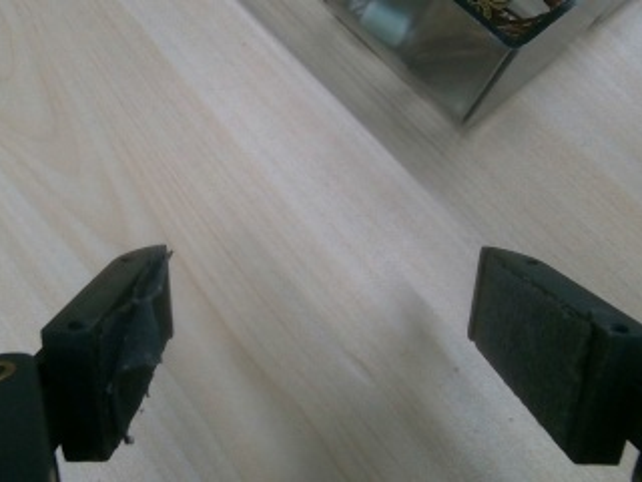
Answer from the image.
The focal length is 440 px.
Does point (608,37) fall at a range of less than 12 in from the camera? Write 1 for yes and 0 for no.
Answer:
1
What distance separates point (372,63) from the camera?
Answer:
Estimated at 5.8 in.
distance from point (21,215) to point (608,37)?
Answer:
They're about 8.0 in apart.
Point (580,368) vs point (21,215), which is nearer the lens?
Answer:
Point (580,368), I think.
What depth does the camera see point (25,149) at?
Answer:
5.2 in, roughly.
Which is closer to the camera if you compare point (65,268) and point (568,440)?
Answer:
Point (568,440) is in front.
